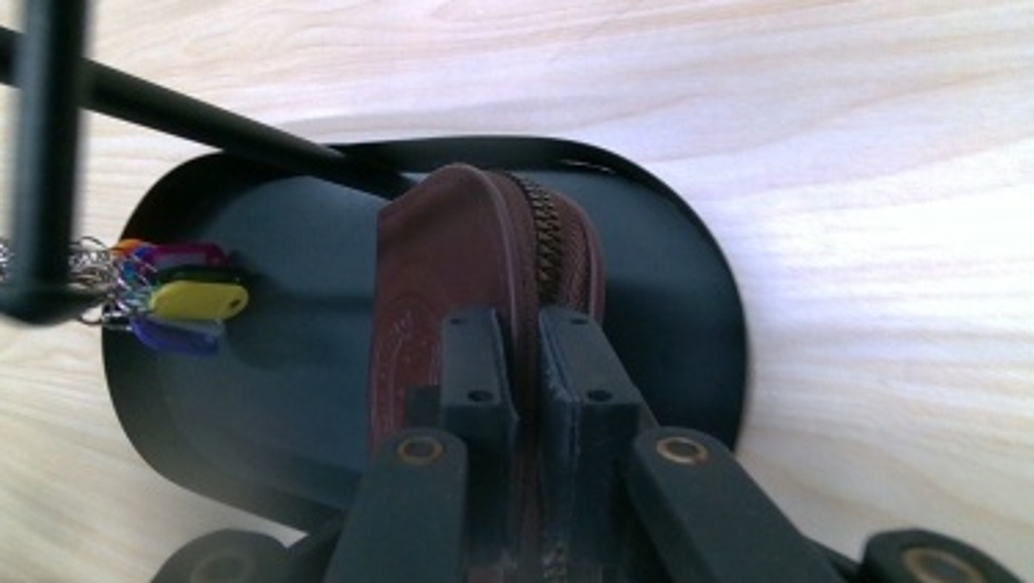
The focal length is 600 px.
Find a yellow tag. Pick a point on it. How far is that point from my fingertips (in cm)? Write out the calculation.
Where the fingertips would meet: at (508, 353), depth ≈ 11.2 cm
Yellow tag: at (204, 301), depth ≈ 26.9 cm
Forward = object depth − fingertip depth = 26.9 − 11.2 = 15.7 cm
Right of the fingertips ≈ -12.4 cm
Down from the fingertips ≈ -1.4 cm
Distance = √(forward² + right² + down²) = √(15.7² + (-12.4)² + (-1.4)²) = 20.1 cm
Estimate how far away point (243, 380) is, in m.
0.292
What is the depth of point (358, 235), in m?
0.261
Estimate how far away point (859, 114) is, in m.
0.178
